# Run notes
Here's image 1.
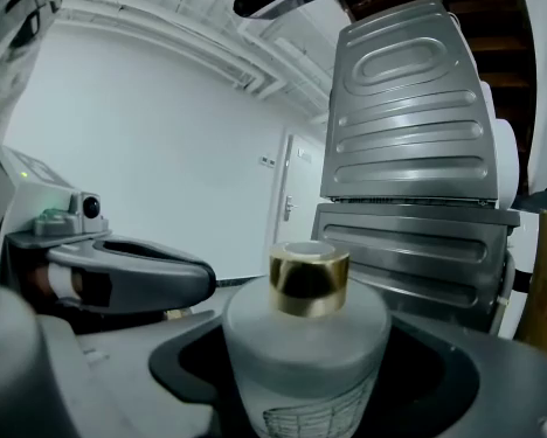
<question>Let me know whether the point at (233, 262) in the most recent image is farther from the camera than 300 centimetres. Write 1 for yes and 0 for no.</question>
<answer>0</answer>
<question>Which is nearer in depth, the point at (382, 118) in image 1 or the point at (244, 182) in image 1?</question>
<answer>the point at (382, 118) in image 1</answer>
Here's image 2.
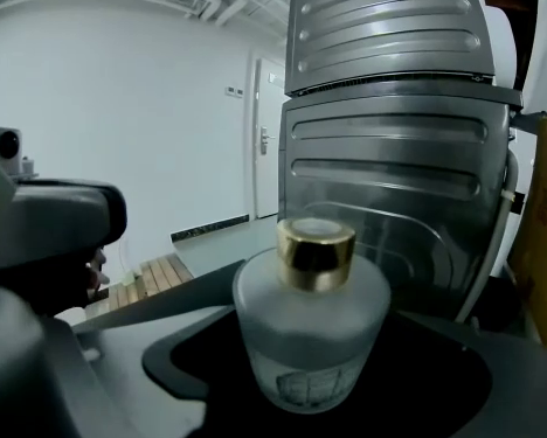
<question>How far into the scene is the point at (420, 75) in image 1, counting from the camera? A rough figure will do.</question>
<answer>approx. 29 centimetres</answer>
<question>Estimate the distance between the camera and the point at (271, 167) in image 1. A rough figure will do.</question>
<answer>approx. 209 centimetres</answer>
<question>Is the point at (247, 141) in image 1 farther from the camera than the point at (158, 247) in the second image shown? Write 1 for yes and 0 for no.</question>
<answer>1</answer>
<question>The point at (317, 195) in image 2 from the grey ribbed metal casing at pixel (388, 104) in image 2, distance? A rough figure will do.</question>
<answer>approx. 25 centimetres</answer>
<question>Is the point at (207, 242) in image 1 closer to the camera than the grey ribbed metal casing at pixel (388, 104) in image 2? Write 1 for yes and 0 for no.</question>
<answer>0</answer>
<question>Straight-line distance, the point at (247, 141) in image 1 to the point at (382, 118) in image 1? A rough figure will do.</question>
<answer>approx. 171 centimetres</answer>
